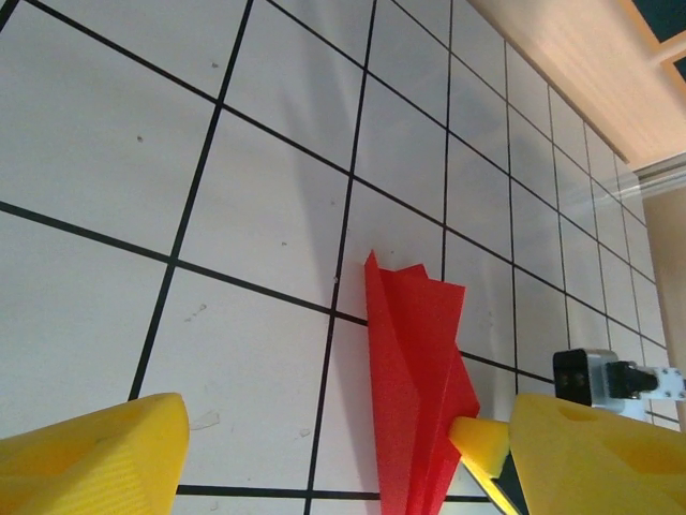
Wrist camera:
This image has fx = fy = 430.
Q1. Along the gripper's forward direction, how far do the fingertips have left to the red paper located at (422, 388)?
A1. 11.9 centimetres

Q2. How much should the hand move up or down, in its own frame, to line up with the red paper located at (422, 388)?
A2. Down: 10.4 centimetres

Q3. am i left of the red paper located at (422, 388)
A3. Yes

